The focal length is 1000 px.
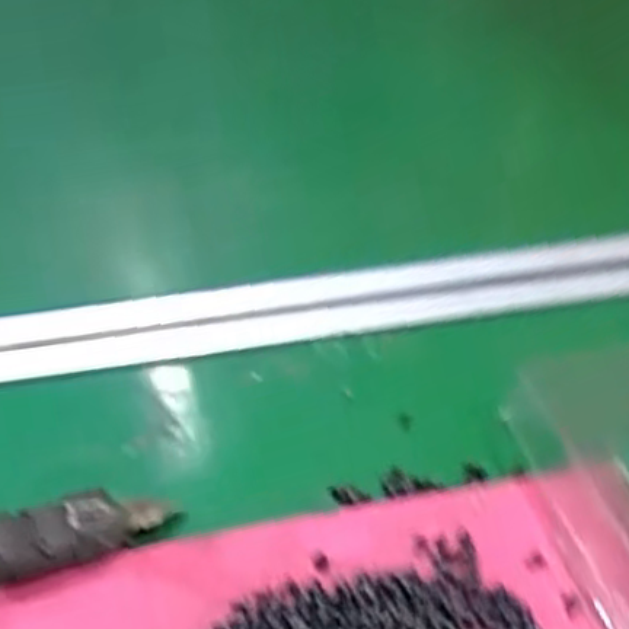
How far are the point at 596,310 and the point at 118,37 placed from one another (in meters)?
0.812

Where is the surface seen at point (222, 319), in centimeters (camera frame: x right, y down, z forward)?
(-4.1, 0.3, 43.4)

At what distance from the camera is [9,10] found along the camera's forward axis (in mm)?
1068

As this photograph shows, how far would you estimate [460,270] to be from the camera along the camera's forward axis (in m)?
0.461

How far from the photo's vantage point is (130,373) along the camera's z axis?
0.401 metres

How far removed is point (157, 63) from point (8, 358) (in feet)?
2.681

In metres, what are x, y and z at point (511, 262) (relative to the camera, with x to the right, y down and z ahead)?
(0.087, -0.022, 0.467)

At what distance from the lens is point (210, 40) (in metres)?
1.133

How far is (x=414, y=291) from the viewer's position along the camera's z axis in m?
0.455

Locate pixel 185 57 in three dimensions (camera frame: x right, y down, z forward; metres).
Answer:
(-0.149, -0.286, 1.167)

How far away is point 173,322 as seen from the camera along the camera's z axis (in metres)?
0.431

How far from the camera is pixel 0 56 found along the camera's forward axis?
3.757ft

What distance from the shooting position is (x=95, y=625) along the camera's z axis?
0.965 ft

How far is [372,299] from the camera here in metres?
0.450
